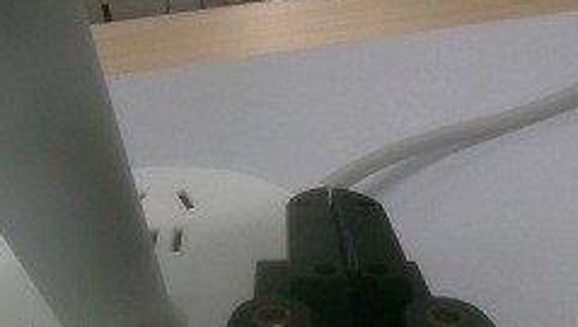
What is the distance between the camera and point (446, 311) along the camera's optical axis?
7.2 centimetres

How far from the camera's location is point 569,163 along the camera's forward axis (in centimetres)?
19.1

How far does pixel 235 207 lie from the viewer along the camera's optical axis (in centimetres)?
13.9

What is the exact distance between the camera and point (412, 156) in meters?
0.195

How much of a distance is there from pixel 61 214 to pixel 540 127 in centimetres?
18.9

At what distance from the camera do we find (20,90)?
6.1 cm

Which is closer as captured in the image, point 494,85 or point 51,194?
point 51,194

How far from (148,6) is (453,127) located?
1.216 meters

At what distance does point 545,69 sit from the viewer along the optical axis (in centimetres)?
23.6

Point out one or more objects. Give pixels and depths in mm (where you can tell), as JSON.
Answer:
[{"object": "thick stem", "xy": [10, 93], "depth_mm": 60}, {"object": "cable", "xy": [542, 110]}]

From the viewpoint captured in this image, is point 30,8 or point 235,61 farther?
point 235,61

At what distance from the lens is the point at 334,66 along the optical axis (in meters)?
0.242

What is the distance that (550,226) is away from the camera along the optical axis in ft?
0.555

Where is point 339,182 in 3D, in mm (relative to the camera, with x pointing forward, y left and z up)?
(167, -16, -6)

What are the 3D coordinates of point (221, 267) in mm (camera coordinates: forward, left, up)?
(123, 16, -25)

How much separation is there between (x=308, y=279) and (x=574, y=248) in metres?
0.120

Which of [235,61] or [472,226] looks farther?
[235,61]

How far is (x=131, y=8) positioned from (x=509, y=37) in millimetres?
1171
